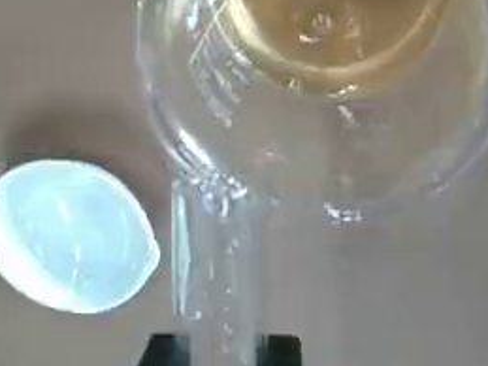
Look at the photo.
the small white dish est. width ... 2.6in
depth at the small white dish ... 10.9in
